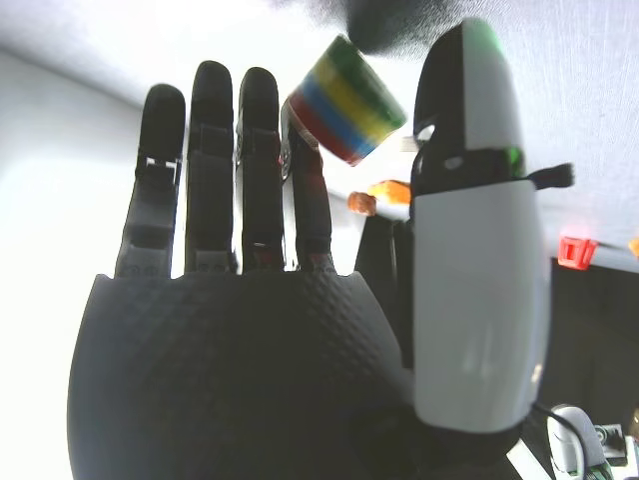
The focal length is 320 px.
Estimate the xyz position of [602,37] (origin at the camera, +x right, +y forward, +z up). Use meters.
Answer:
(0.093, 0.099, 0.070)

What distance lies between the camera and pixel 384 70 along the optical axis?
14.9cm

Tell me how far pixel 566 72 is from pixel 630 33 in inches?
0.97

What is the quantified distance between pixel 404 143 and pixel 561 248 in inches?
14.96

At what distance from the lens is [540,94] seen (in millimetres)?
137

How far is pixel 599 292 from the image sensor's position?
31.12 inches

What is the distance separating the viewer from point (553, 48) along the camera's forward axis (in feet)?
0.36

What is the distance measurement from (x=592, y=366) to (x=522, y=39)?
0.99 m

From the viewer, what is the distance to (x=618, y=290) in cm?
77.2

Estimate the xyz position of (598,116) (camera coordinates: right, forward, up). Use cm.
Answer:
(13.0, 14.2, 6.2)

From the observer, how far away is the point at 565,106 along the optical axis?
14.1 centimetres

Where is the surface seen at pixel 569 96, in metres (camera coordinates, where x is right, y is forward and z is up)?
(0.108, 0.133, 0.067)

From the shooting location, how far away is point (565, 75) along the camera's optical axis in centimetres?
12.0

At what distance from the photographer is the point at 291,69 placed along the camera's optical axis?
16.9cm

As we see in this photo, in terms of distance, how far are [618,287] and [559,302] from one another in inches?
5.44

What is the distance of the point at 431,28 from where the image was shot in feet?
0.38
